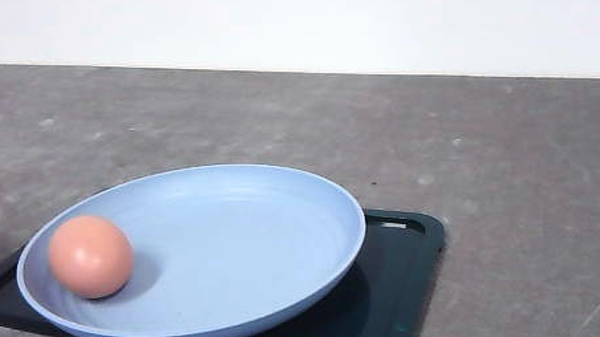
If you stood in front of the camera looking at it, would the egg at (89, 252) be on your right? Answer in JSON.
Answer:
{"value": "yes"}
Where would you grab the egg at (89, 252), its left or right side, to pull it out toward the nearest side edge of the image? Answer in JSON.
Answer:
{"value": "left"}
